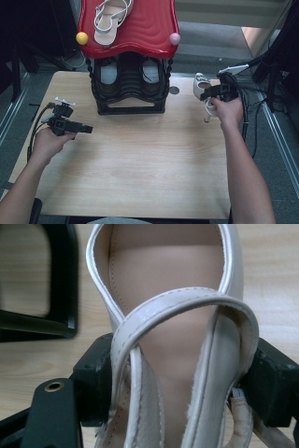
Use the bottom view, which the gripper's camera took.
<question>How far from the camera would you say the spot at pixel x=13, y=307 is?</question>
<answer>11.6 inches</answer>
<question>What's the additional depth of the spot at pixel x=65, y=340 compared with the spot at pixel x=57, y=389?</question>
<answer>7.5 inches</answer>
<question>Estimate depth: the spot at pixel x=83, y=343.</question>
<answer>9.8 inches</answer>
